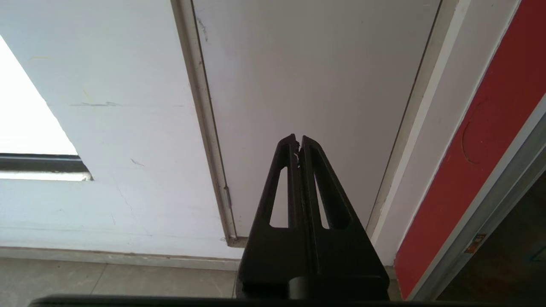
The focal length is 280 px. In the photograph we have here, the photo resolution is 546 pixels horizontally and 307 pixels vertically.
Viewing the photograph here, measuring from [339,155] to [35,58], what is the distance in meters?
0.781

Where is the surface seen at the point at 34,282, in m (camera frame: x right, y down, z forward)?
(-1.008, 0.538, 1.151)

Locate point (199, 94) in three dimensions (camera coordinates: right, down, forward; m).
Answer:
(-0.186, -0.154, 0.690)

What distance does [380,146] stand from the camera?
0.756m

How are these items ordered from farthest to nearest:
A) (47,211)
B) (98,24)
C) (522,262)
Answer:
(47,211)
(522,262)
(98,24)

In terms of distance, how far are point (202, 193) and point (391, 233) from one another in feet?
2.128

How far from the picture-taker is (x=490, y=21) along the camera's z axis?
1.682 feet

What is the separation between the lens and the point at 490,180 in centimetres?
54.3

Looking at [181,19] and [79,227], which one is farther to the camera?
[79,227]

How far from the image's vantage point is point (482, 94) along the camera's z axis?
1.893 feet

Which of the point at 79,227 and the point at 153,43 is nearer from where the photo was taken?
the point at 153,43

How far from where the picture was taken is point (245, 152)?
804mm

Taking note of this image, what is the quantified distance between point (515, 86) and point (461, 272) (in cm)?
52.9

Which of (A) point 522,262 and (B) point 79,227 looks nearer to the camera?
(A) point 522,262

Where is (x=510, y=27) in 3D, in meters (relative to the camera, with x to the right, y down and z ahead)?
(0.436, -0.235, 0.507)

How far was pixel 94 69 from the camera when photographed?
2.078 ft

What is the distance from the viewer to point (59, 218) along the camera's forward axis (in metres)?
1.065

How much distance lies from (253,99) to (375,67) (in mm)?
294

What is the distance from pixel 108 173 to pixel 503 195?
103.0cm

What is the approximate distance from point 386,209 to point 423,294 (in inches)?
10.95

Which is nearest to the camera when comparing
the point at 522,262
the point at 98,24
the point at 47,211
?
the point at 98,24

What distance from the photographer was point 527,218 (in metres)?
0.594

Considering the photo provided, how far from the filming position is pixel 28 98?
77.5cm
